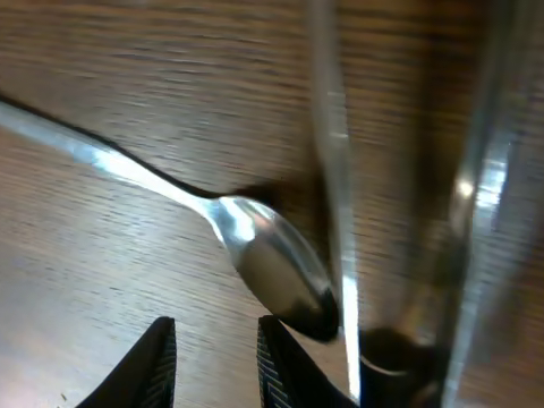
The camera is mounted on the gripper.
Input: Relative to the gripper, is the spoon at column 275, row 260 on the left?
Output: no
